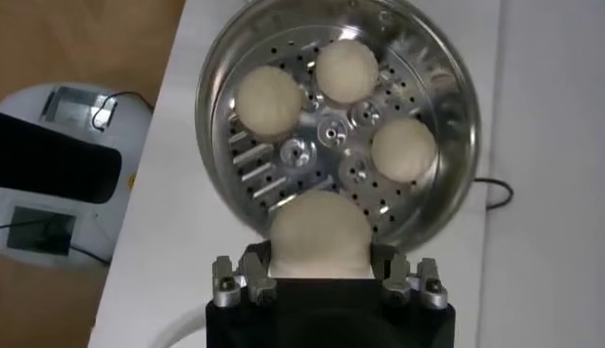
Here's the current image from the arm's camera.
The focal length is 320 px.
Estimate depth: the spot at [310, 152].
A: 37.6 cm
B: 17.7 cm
A: 37.6 cm
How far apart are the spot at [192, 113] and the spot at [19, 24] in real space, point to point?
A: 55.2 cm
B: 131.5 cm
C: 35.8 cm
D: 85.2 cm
B: 131.5 cm
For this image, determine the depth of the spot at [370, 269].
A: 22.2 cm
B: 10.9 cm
A: 22.2 cm
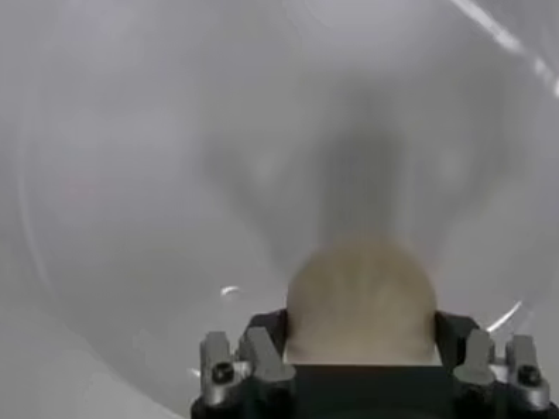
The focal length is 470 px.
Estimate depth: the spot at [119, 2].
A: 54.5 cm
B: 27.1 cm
B: 27.1 cm
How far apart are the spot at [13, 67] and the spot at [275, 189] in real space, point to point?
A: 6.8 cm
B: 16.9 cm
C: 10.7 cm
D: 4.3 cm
B: 16.9 cm
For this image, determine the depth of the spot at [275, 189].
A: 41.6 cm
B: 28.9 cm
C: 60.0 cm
B: 28.9 cm
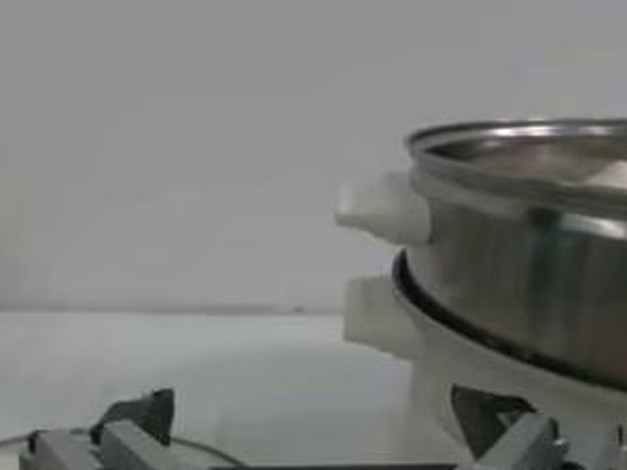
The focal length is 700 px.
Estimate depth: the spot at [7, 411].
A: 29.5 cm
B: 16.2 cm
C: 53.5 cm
C: 53.5 cm
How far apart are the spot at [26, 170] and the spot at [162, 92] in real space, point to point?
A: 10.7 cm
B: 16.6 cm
B: 16.6 cm
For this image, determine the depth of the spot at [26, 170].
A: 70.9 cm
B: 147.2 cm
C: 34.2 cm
A: 70.9 cm
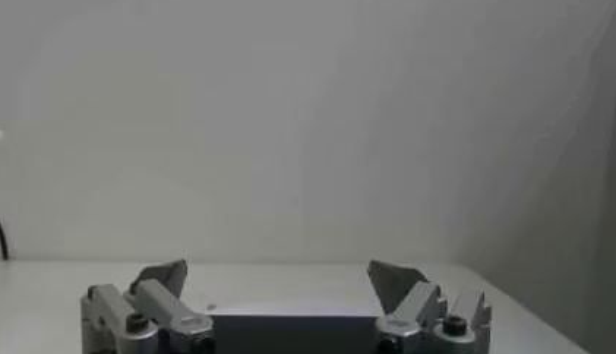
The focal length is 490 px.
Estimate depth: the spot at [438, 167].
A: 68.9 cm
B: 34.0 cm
A: 68.9 cm
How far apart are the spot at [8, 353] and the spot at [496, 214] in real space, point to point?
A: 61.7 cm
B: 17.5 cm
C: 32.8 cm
A: 61.7 cm
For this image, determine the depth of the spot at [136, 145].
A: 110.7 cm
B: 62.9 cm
B: 62.9 cm
